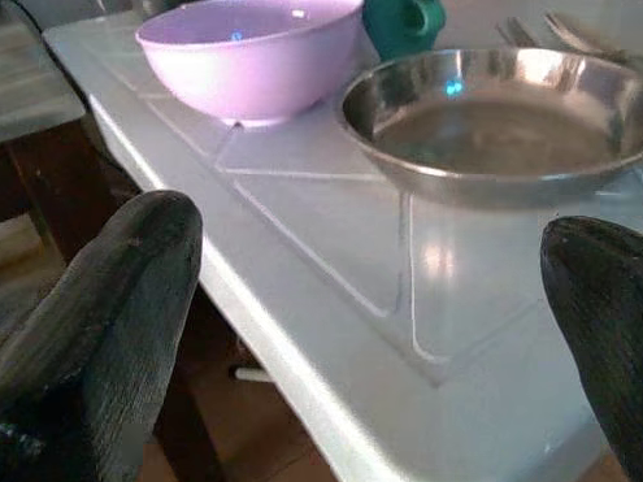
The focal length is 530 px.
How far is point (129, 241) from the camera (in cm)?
7.6
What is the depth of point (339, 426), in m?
0.163
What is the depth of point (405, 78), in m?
0.311
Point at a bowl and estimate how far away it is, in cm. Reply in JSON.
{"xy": [253, 57], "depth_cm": 27.8}
